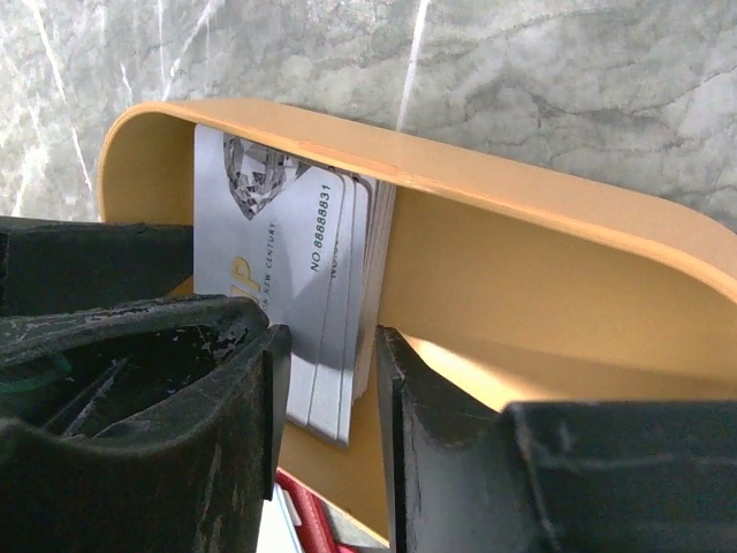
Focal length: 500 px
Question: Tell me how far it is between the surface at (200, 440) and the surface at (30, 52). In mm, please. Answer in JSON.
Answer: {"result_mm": 254}

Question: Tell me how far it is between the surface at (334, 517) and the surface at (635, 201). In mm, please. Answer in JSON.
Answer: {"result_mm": 183}

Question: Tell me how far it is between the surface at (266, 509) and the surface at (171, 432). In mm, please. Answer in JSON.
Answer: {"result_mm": 185}

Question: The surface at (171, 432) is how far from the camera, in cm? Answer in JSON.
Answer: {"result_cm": 7.0}

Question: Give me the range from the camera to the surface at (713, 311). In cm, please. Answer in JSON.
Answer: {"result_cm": 11.1}

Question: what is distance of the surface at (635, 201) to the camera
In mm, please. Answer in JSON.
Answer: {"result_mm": 104}

